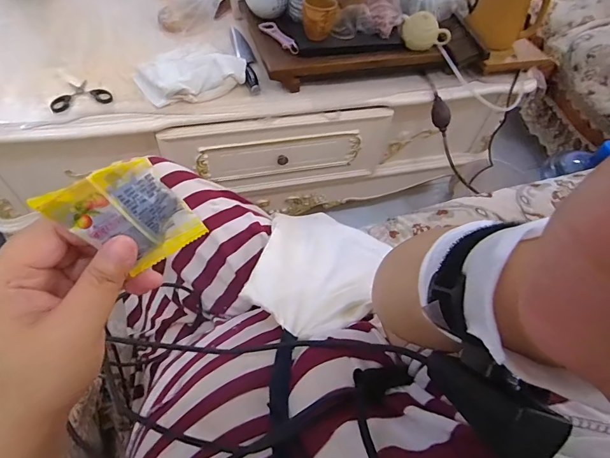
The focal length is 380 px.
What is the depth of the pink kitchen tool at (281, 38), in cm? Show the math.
Edges: (262, 22), (298, 53)
Actual size across the line of sight: about 11.4 cm
Size in pixels = sqrt((298 - 262)^2 + (53 - 22)^2) = 48 px
Depth = focal length * actual size / size in pixels = 380 * 11.4 / 48 = 90.2 cm
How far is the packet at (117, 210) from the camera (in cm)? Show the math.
Edges: (28, 200), (208, 231)
Actual size across the line of sight: about 10.3 cm
Size in pixels = sqrt((208 - 28)^2 + (231 - 200)^2) = 183 px
Depth = focal length * actual size / size in pixels = 380 * 10.3 / 183 = 21.4 cm
